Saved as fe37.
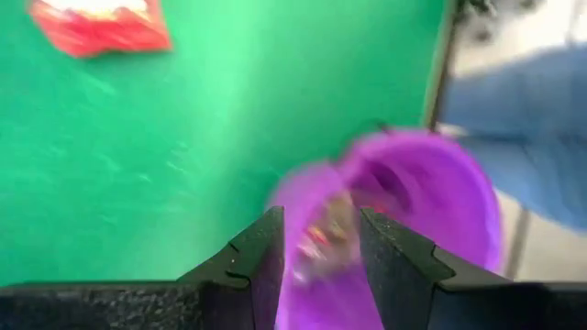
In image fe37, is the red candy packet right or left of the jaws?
Left.
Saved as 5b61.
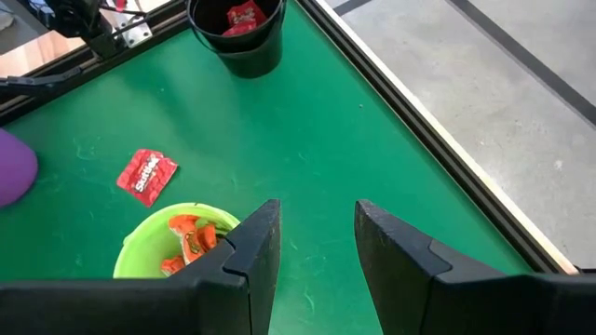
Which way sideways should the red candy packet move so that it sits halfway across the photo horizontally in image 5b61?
Right.
